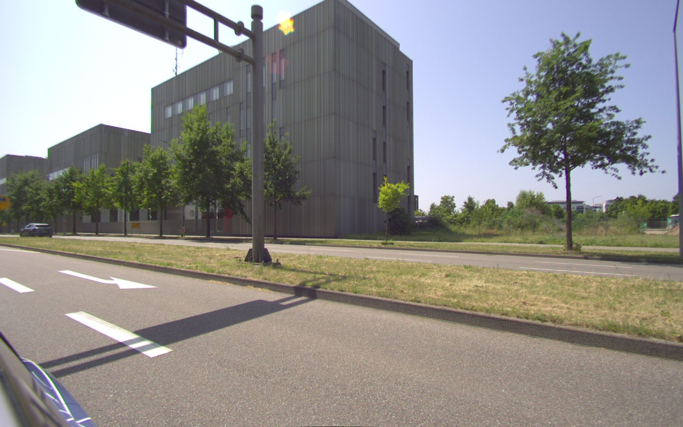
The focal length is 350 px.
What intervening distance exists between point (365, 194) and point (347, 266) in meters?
30.1

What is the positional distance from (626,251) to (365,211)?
24116 millimetres

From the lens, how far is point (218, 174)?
33.9 m

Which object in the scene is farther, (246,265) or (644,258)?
(644,258)

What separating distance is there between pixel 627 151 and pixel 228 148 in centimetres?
3378

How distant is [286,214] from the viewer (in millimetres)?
38683

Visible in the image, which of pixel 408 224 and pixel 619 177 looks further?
pixel 408 224

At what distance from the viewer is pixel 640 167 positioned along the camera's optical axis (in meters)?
15.8

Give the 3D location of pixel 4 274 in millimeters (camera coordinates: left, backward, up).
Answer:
(9483, -10136, -1721)

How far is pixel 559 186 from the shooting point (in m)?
18.5

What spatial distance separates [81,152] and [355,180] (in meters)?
71.7

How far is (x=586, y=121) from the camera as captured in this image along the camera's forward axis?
1723 centimetres

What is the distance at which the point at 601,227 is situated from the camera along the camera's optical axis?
1572 inches

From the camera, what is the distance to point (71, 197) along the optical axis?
190 ft

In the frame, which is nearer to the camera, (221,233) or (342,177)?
(342,177)

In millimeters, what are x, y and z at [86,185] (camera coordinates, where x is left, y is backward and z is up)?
(37215, -53000, 3864)

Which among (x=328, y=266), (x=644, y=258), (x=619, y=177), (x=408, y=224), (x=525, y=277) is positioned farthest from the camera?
(x=408, y=224)

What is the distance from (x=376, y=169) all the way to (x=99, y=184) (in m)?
43.2

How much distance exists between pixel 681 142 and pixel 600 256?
5.55 meters

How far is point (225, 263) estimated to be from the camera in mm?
9876

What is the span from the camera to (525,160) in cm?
1854

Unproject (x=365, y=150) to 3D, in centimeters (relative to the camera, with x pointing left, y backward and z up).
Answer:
(-321, -3942, 669)

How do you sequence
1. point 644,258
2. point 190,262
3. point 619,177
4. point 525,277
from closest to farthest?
point 525,277
point 190,262
point 644,258
point 619,177
